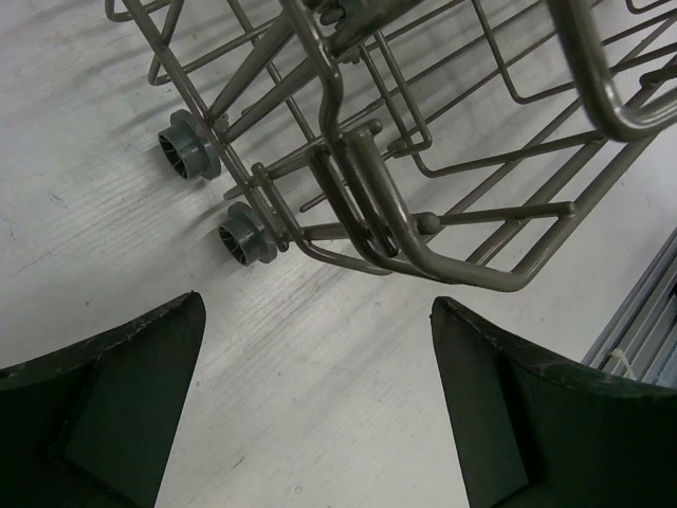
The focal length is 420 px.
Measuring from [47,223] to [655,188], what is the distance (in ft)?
1.855

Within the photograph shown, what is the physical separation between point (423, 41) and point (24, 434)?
1.067 ft

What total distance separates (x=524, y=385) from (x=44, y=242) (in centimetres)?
20.9

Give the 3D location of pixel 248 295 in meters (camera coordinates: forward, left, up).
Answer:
(0.239, 0.047, -0.022)

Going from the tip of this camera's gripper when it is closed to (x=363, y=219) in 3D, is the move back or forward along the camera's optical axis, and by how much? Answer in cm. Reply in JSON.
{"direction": "back", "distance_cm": 3.8}

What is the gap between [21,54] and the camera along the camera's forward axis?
0.190 metres

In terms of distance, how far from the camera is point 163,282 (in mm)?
217

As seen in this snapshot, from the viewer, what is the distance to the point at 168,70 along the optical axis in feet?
0.484

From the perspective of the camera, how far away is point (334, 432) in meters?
0.265

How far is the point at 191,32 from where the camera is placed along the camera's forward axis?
8.86 inches

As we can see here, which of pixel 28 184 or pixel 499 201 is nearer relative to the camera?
pixel 28 184

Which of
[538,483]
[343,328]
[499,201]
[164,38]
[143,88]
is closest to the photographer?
[538,483]

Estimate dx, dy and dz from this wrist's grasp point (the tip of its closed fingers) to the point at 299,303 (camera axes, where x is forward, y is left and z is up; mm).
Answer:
(105, 13, -11)

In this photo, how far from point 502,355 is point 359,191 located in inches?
1.94

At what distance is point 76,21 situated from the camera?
200 millimetres

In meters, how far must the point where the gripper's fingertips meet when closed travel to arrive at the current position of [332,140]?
0.068

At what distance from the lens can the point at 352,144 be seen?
3.55 inches

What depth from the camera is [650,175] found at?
45.4 centimetres

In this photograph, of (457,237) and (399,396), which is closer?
(399,396)

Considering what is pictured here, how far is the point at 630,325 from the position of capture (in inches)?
17.09

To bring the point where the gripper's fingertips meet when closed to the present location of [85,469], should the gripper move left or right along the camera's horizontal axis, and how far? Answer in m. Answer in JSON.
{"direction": "left", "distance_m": 0.043}

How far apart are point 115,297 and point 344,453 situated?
0.555 ft

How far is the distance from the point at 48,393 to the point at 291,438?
201 millimetres

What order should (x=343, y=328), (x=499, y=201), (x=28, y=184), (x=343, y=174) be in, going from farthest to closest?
(x=499, y=201) → (x=343, y=328) → (x=28, y=184) → (x=343, y=174)

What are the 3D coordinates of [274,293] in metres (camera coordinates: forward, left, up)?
(0.247, 0.033, -0.021)

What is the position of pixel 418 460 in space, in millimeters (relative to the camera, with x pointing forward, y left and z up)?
(296, -63, -145)

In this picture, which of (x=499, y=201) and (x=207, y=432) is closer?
(x=207, y=432)
